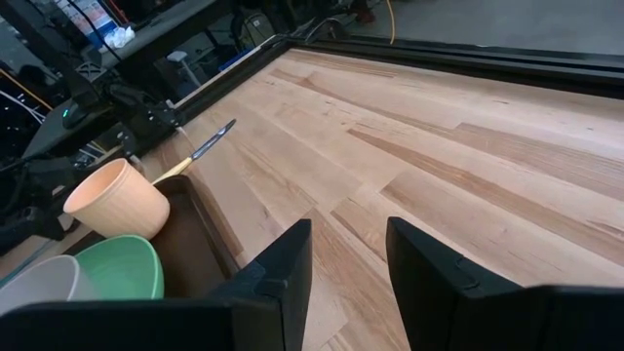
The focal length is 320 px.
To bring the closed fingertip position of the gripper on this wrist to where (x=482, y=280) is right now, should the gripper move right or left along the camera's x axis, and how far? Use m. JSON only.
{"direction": "right", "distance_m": 0.022}

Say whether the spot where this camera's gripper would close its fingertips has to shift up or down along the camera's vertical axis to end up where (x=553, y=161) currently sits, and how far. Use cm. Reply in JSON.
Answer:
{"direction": "up", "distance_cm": 3.0}

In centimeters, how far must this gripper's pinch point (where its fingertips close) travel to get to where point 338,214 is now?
19.5

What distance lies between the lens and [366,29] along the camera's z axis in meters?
3.211

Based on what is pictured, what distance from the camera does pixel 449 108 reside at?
34.0cm

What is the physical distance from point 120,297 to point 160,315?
0.390 metres

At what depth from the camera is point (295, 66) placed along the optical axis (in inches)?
24.99

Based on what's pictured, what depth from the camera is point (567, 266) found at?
191 mm

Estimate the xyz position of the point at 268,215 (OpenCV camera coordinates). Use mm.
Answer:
(-53, 44, 348)

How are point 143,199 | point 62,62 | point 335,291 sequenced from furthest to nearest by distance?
point 62,62 > point 143,199 > point 335,291

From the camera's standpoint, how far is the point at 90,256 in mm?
377

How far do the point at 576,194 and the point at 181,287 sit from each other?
35.3cm

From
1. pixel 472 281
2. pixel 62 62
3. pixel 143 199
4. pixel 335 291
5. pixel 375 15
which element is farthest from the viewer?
pixel 375 15

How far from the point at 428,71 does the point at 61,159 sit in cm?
58.3

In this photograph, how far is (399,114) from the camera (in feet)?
1.223

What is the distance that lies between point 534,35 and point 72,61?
2374 millimetres

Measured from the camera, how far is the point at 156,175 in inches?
21.90

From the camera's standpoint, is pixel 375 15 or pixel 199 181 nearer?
pixel 199 181

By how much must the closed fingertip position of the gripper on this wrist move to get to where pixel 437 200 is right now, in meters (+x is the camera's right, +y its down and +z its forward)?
(0.091, 0.002, 0.157)

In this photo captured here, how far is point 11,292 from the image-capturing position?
1.046 ft

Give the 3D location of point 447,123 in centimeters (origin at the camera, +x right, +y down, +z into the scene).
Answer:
(13.5, -5.4, 32.7)

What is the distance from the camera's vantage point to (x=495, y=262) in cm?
21.1

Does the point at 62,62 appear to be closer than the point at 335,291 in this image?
No

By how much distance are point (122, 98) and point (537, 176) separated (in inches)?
26.25

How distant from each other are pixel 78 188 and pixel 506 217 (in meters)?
0.465

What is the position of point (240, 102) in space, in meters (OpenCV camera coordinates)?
(-0.152, -0.145, 0.625)

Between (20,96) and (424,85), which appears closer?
(424,85)
